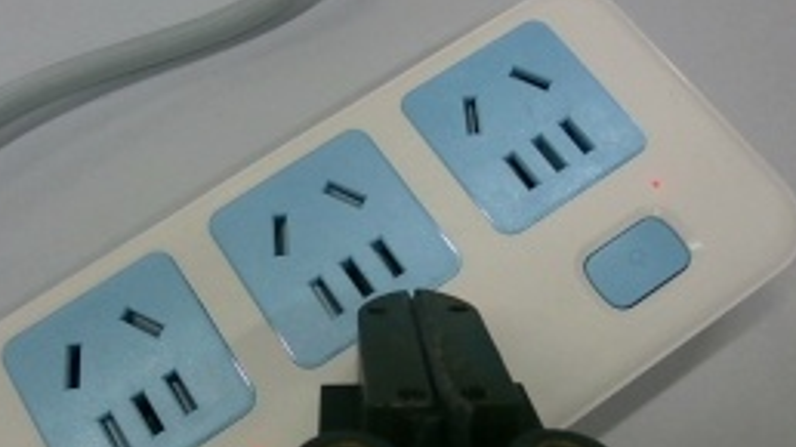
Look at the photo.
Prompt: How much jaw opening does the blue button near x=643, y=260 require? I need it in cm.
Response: 1.1 cm

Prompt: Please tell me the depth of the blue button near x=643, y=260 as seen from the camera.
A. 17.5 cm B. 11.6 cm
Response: B.

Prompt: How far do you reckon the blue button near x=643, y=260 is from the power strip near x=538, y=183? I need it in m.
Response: 0.023 m

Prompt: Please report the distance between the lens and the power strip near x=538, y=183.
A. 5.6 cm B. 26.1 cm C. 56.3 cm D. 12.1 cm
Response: D.

